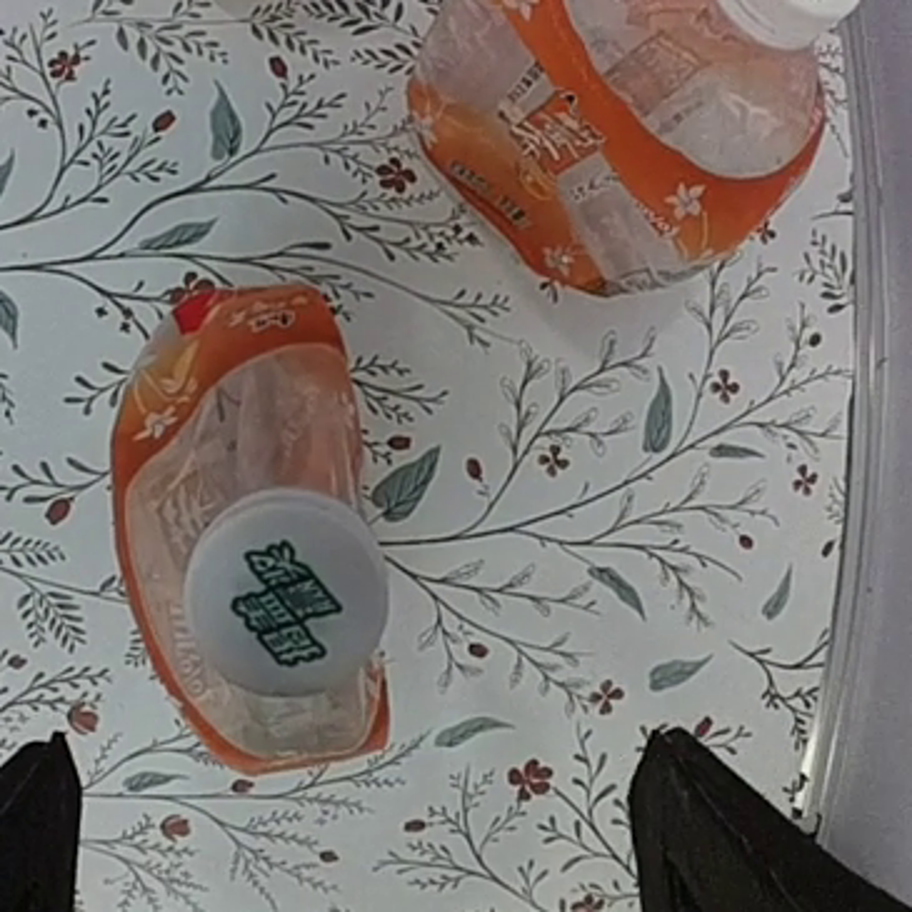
Operator: Starting above the cap @ (x=286, y=585), does the gripper need to move right in the image to reach the bottle @ (x=615, y=93)?
Robot: yes
Operator: True or false: from the camera, it is false that the bottle @ (x=615, y=93) is left of the cap @ (x=286, y=585)?
Robot: true
